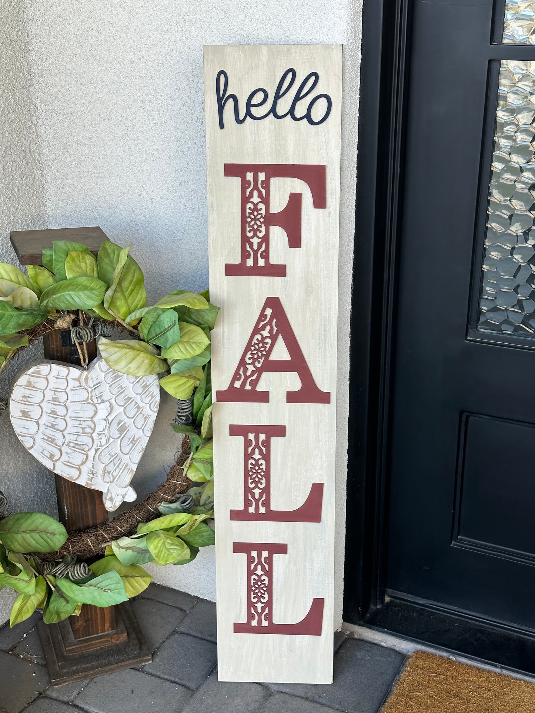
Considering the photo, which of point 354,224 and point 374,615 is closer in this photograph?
point 354,224

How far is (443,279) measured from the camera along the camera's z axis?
1.64 m

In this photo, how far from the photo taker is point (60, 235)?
1642 millimetres

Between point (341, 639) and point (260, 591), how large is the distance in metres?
0.37

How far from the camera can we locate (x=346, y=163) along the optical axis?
4.98 ft

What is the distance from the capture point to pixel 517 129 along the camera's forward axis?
1.48 meters

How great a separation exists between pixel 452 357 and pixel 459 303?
14 cm

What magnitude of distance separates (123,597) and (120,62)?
1.29 m

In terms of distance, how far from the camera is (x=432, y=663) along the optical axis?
182 centimetres

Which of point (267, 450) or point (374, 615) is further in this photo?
point (374, 615)

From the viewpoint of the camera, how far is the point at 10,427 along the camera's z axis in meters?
1.82

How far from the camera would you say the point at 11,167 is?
5.67 feet

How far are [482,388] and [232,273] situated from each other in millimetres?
680

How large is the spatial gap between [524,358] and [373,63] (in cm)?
75

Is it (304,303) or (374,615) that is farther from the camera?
(374,615)

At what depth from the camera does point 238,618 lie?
1738mm

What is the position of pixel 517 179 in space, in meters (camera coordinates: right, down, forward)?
(0.55, -0.39, 1.51)

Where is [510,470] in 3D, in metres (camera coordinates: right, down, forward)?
(0.62, 0.29, 1.73)

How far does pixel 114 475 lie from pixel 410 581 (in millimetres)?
895

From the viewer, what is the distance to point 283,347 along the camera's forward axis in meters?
1.57

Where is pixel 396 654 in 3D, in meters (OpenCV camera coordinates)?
(0.35, 0.82, 1.87)
